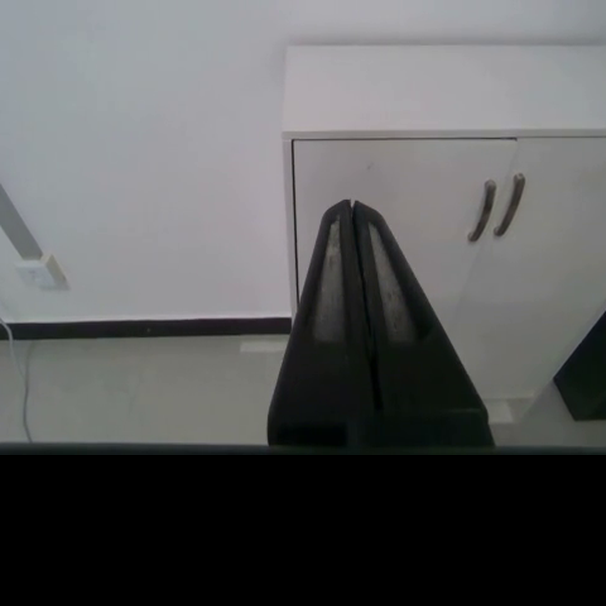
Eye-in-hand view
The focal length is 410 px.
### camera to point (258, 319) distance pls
approx. 100.5 centimetres

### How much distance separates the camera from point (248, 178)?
approx. 74.3 centimetres

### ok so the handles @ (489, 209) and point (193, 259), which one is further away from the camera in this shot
point (193, 259)

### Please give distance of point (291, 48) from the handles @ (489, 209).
approx. 34.6 centimetres

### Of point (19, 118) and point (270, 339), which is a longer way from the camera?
point (270, 339)

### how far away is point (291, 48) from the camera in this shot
approx. 58.5 centimetres

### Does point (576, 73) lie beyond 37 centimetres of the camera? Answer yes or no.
yes

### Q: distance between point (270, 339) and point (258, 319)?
approx. 7.0 centimetres

